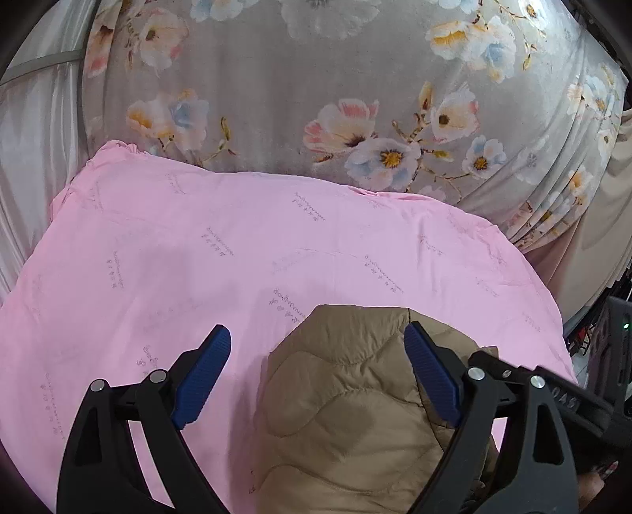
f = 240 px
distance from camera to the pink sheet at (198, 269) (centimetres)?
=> 40.4
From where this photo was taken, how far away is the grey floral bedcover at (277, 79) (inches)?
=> 17.4
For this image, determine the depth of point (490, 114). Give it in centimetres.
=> 46.1
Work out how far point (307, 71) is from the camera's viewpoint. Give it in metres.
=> 0.428
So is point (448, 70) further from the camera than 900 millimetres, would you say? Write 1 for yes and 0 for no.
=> 0
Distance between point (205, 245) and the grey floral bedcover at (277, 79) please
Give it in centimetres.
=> 40.3
